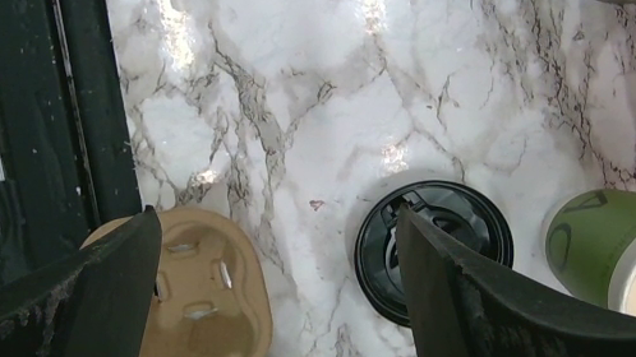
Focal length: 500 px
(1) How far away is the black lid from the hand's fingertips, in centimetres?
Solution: 18.3 cm
